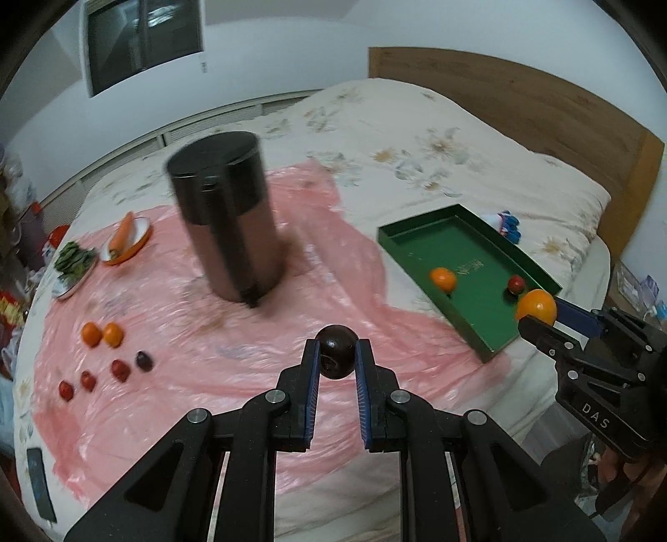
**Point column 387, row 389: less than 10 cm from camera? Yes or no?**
yes

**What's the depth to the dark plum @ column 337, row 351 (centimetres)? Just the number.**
11.4

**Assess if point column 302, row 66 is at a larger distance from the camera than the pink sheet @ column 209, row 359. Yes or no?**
yes

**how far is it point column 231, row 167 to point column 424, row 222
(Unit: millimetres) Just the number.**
399

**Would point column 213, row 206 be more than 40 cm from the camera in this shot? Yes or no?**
no

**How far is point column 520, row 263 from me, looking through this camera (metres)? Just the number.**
0.400

